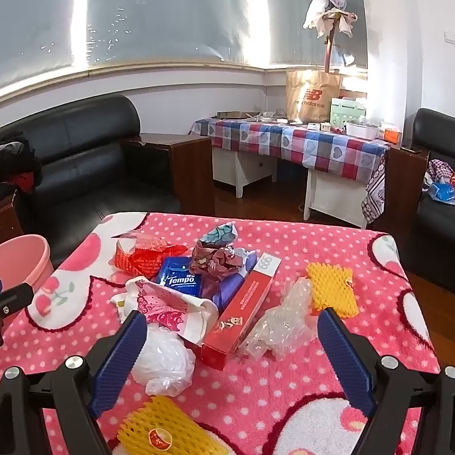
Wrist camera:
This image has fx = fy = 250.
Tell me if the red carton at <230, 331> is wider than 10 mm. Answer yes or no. yes
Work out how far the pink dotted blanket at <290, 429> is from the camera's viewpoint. 15.4 cm
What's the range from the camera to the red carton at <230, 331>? 20.0 cm
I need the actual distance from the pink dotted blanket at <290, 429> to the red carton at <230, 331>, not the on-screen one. 10.1 cm
